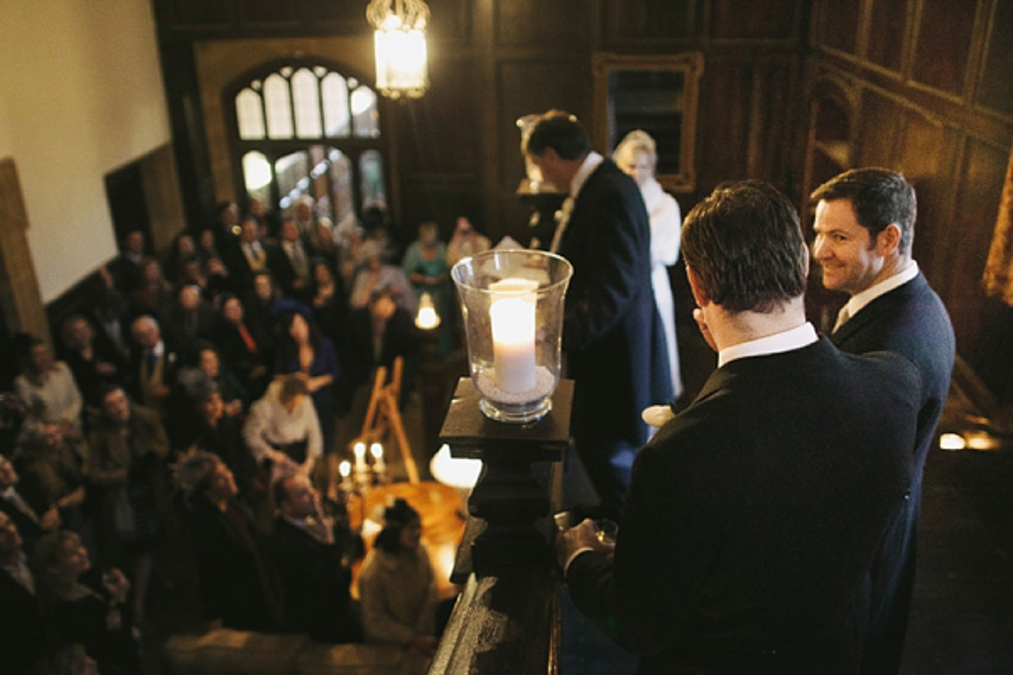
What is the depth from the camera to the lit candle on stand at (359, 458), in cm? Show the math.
Edge pixels: (359, 441), (361, 472)
True span parallel to the image plane ≈ 18.3 cm
Apparent span = √((361 − 359)² + (472 − 441)²) = 31 px
Focal length ≈ 890 px
Depth = focal length × true span ÷ apparent span = 890 × 18.3 ÷ 31 = 525.4 cm
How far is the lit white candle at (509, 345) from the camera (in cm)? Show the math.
Edge pixels: (512, 296), (513, 394)
True span parallel to the image plane ≈ 16.5 cm
Apparent span = √((513 − 512)² + (394 − 296)²) = 98 px
Depth = focal length × true span ÷ apparent span = 890 × 16.5 ÷ 98 = 149.8 cm
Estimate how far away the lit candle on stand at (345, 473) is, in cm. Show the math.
Edge pixels: (344, 459), (345, 491)
True span parallel to the image plane ≈ 17.5 cm
Apparent span = √((345 − 344)² + (491 − 459)²) = 32 px
Depth = focal length × true span ÷ apparent span = 890 × 17.5 ÷ 32 = 486.7 cm
